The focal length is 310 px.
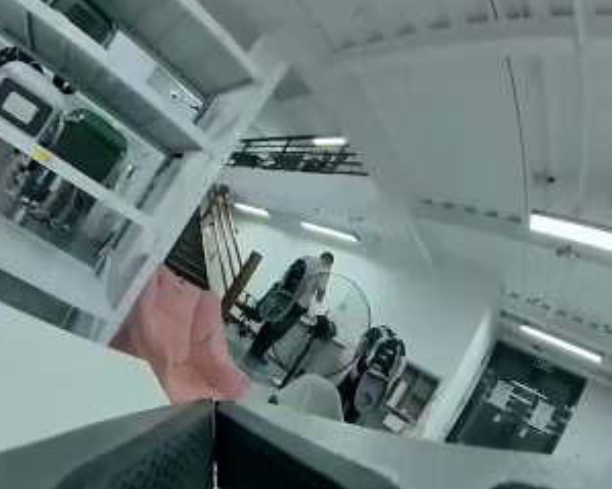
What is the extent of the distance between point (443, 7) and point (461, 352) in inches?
143.44

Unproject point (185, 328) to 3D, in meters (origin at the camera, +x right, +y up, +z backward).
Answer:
(-0.678, -0.496, -1.655)

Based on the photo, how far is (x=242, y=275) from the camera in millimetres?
4453

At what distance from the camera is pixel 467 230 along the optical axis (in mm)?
3377

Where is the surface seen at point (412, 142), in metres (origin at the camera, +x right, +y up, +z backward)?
(1.013, 0.932, -2.892)

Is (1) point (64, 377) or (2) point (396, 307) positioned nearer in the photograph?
(1) point (64, 377)

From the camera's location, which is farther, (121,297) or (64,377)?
(121,297)

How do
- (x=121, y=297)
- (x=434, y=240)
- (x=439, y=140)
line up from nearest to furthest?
(x=121, y=297), (x=439, y=140), (x=434, y=240)

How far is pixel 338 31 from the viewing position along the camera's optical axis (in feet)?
6.826

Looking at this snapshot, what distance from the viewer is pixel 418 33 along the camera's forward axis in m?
1.792

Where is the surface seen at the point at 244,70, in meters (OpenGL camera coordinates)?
(-0.247, 0.812, -1.314)

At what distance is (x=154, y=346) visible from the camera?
3.731 feet

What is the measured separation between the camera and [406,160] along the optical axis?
3192 mm

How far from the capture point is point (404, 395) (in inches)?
147.83

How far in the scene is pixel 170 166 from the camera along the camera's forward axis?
5.170ft

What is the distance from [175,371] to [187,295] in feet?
1.559

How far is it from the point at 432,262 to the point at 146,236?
4025 mm

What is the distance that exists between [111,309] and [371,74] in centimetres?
247.2

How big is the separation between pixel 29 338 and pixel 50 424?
0.166 metres

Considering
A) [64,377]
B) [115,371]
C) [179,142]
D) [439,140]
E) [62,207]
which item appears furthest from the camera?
[62,207]

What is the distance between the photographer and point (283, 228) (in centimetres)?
583.5

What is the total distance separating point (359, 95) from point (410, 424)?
3549 millimetres

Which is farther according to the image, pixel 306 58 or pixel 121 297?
pixel 306 58
